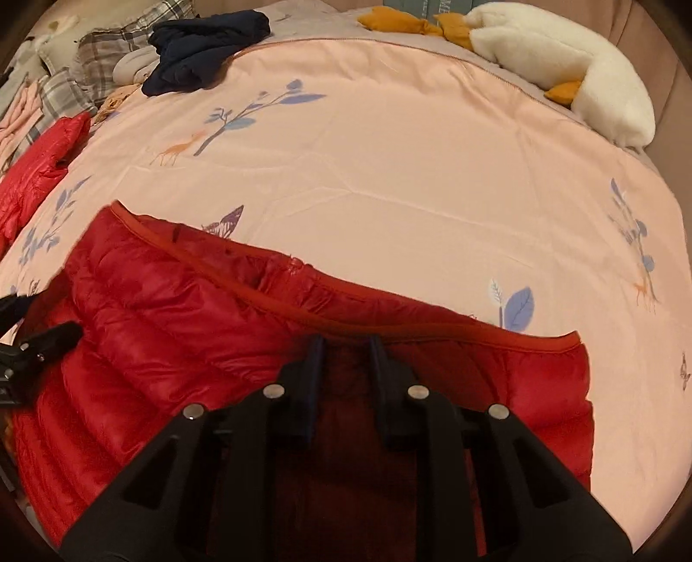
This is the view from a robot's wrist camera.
Question: Locate any jacket and estimate the distance from the camera (mm).
Answer: 173,346, 112mm

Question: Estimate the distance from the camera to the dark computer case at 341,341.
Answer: No dark computer case in view, so I can't say.

